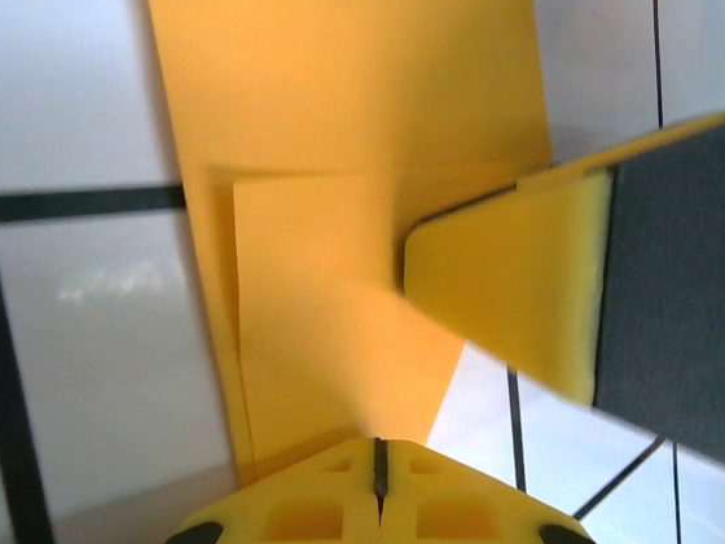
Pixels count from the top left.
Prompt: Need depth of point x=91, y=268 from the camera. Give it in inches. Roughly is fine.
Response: 3 in

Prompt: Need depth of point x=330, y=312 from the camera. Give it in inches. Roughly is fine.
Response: 4 in

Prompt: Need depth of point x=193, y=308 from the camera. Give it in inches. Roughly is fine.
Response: 3 in

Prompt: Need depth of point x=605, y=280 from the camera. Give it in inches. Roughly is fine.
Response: 3 in

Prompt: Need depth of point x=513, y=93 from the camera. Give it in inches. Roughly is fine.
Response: 5 in

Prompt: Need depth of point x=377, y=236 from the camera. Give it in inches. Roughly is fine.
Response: 4 in

